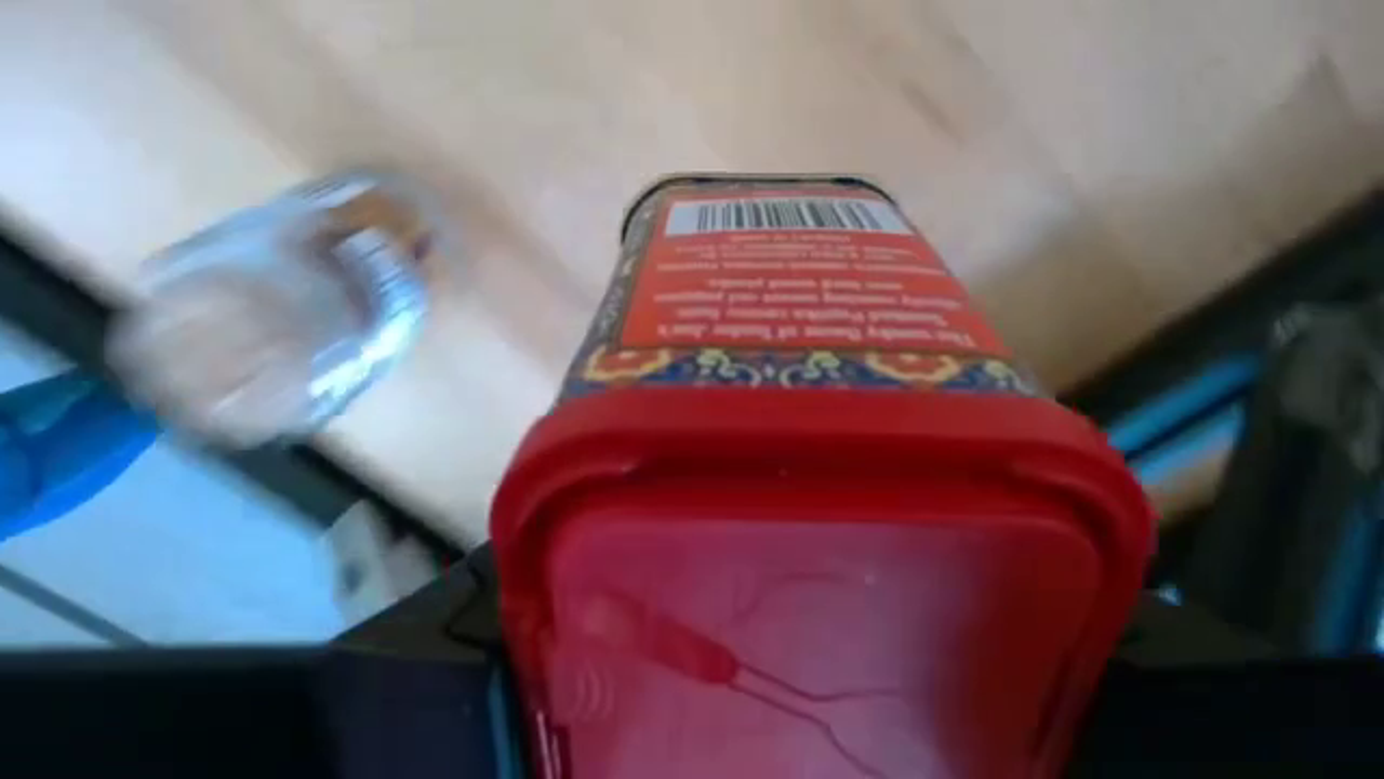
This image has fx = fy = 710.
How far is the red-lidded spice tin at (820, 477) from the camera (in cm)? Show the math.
Real size ≈ 4.2 cm
Endpoints: (504, 477), (1132, 477)
Size in pixels = 1132 - 504 = 628 px
Distance from the camera = focal length × real size / size in pixels = 710 × 4.2 / 628 = 4.7 cm
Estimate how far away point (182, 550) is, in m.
0.231
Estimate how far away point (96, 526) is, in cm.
22.9
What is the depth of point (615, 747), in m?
0.060
